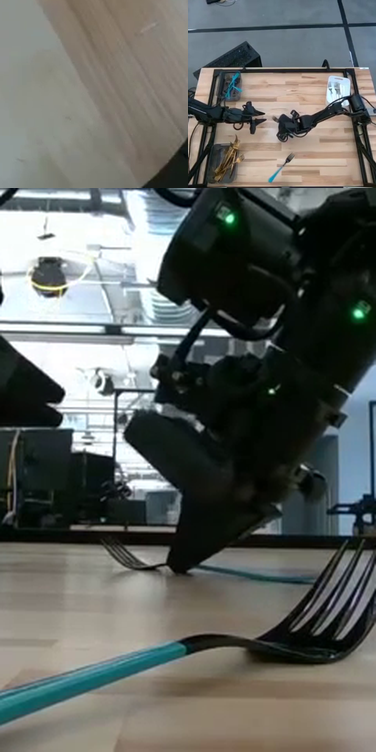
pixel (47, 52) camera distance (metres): 0.10
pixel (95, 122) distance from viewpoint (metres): 0.10
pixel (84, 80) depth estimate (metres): 0.10
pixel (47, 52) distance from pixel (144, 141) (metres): 0.04
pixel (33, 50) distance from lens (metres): 0.10
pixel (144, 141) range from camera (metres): 0.09
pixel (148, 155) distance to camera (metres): 0.09
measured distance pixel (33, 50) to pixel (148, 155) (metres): 0.04
